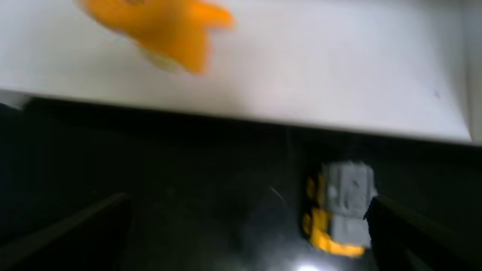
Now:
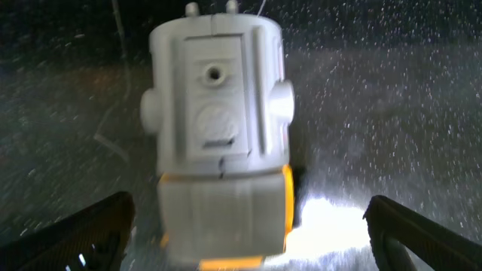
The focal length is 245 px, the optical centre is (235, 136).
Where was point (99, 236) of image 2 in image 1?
on the gripper
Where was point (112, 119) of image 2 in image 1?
[275, 183]
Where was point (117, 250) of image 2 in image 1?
on the gripper
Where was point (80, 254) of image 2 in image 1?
on the gripper
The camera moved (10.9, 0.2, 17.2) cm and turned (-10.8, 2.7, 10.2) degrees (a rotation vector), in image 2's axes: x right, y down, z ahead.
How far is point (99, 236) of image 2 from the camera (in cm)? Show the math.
Match in image 1: it moves with the camera, so can't triangulate
Depth by eye ≈ 7.7 cm
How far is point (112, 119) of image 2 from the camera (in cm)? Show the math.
Match in image 1: (275, 183)
Lens distortion: small
Without the rotation = (275, 183) rotated by (10.8, -2.7, -10.2) degrees = (266, 130)
Parallax in x = 266 − 112 = 154 px
Pixels from centre = 266 − 235 = 31 px
Depth = (focal length × move right − pixels from centre × move ahead) / parallax = (245 × 10.9 − 31 × 17.2) / 154 = (2670.5 − 533.2) / 154 = 2137.3 / 154 = 13.9 cm
